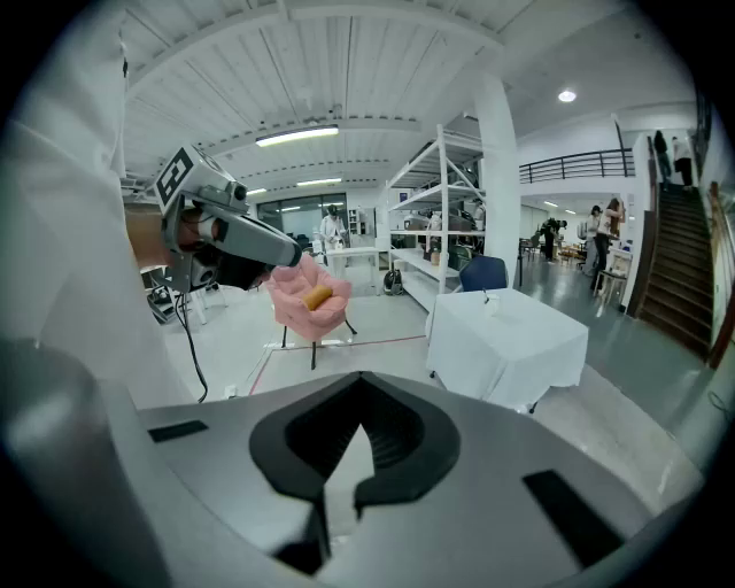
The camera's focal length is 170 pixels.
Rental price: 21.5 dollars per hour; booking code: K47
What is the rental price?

21.5 dollars per hour

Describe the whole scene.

A fisheye camera looks out over a bright room with a ribbed white ceiling and a second gripper device on the left. Seating, a cloth-covered table and a tall white shelving unit stand in the middle. On the right, a dark staircase leads up, and several people are around in the background.

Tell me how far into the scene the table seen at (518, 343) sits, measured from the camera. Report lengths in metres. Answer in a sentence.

The distance from the camera to the table seen at (518, 343) comes out to 0.53 m.

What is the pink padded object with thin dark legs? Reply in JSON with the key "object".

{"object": "armchair"}

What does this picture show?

It shows a wide-angle view of a large white indoor workspace with furniture, shelves and a few people, seen from above a gripper.

